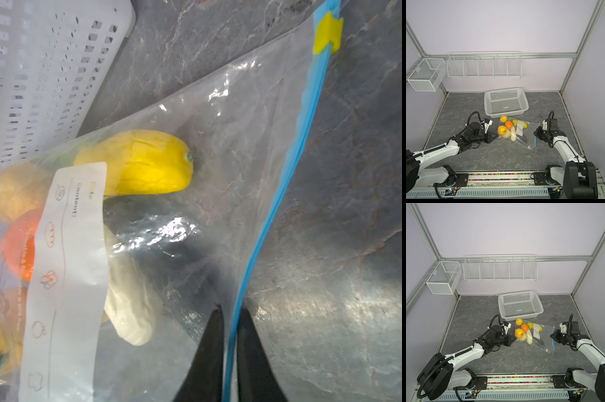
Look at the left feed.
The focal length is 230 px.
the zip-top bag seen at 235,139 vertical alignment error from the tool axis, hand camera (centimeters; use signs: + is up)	+4.9
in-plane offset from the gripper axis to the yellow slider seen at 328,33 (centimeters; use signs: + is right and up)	+4.8, +10.3
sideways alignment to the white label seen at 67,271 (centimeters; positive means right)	-10.0
